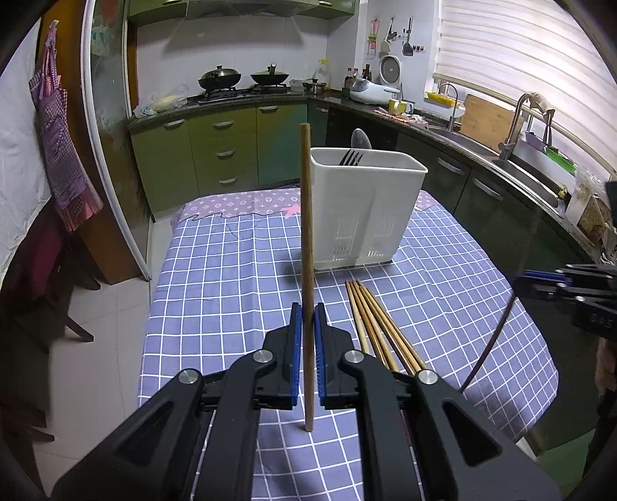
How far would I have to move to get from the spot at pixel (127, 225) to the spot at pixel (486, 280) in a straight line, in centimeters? 136.2
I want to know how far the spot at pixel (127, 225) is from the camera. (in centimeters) 92.7
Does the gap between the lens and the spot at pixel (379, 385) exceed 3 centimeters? yes
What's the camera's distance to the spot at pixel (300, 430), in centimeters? 18.1
